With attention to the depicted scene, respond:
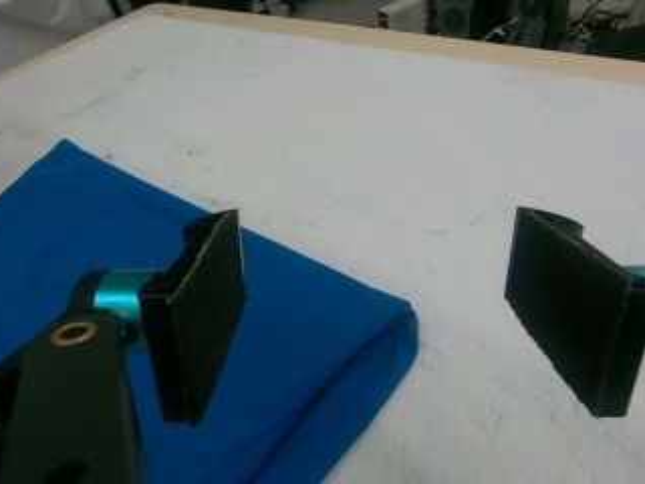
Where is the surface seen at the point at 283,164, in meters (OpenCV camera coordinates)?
(-0.028, -0.056, 0.318)

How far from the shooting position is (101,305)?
0.079 metres

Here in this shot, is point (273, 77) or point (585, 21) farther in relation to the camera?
point (585, 21)

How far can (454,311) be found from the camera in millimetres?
209

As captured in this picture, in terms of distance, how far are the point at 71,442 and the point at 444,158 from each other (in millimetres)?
276

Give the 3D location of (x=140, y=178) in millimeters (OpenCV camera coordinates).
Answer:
(-140, -49, 339)

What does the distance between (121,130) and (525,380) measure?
38.0 centimetres

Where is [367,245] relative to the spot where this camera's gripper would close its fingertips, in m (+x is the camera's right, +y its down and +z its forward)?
(0.015, -0.005, 0.136)

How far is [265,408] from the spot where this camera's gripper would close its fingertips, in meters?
0.105

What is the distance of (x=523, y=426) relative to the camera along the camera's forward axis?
16.8cm

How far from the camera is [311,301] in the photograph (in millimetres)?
218

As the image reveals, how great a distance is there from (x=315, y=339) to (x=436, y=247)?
0.281 ft

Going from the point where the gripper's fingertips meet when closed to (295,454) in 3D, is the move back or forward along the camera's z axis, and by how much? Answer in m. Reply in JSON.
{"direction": "forward", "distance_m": 0.059}

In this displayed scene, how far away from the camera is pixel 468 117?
31.7 centimetres

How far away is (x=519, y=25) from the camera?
4.908 feet

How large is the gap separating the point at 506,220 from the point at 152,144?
28.8 cm

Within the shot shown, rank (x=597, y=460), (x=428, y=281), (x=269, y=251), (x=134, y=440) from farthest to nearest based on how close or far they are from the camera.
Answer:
(x=269, y=251) > (x=428, y=281) > (x=597, y=460) > (x=134, y=440)

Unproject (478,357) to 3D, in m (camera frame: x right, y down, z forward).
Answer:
(0.069, 0.051, 0.191)

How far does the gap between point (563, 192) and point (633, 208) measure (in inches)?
1.40

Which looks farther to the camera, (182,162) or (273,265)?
(182,162)

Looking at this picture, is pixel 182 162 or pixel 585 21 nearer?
pixel 182 162

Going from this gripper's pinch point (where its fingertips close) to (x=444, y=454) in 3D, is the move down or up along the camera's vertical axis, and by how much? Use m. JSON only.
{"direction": "down", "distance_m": 0.075}

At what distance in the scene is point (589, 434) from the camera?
0.530 ft

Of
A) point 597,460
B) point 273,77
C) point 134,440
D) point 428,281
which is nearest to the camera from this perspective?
point 134,440

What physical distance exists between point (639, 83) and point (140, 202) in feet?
1.211

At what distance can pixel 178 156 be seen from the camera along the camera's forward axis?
0.351m

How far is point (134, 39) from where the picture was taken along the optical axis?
57.5 centimetres
